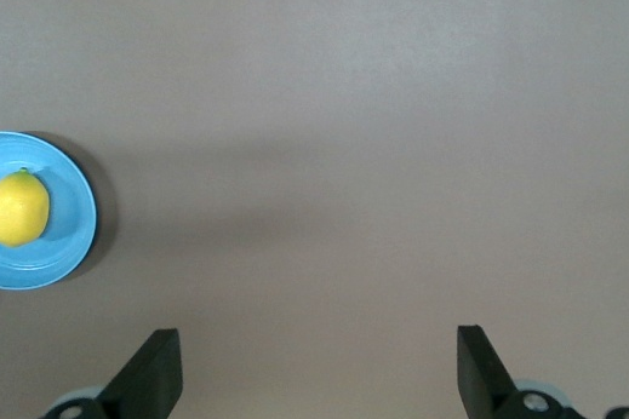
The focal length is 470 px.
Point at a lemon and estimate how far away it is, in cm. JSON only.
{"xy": [15, 211], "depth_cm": 53.1}
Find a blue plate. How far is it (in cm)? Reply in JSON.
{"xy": [70, 234], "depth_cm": 59.4}
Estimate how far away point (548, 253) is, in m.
0.641
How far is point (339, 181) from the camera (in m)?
0.607
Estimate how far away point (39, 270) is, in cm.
59.4
